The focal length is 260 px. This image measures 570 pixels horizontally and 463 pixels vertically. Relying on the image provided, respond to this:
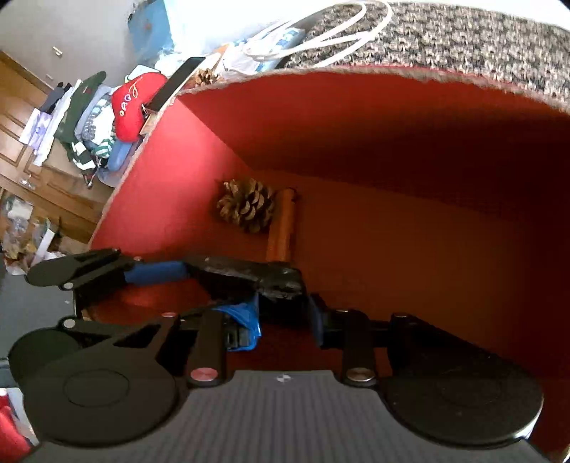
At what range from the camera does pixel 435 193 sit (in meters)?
0.176

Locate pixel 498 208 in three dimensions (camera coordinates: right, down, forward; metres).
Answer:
(0.155, -0.017, 0.146)

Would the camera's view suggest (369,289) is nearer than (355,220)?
Yes

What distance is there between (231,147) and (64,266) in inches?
7.47

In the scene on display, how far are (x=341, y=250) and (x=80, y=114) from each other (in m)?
0.673

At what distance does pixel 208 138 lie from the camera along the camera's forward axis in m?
0.235

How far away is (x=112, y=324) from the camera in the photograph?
0.348 ft

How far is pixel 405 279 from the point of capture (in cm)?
17.8

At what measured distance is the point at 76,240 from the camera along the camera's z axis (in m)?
1.683

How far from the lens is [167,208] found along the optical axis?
0.220 meters

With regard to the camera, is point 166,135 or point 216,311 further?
point 166,135

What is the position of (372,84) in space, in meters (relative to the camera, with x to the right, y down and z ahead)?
(0.044, -0.074, 0.113)

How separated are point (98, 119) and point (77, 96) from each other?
0.408ft

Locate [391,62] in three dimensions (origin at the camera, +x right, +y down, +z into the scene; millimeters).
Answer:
(135, -214, 265)

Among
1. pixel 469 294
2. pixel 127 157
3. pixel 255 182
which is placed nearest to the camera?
pixel 469 294

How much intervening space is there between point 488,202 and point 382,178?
8.7 centimetres

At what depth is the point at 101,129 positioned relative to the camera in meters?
0.507

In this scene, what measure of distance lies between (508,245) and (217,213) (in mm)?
269

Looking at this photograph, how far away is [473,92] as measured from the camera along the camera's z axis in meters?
0.084

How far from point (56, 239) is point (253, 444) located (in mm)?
2306

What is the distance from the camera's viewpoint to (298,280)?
0.144 metres

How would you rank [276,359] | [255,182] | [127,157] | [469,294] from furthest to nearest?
[127,157] > [255,182] > [276,359] > [469,294]
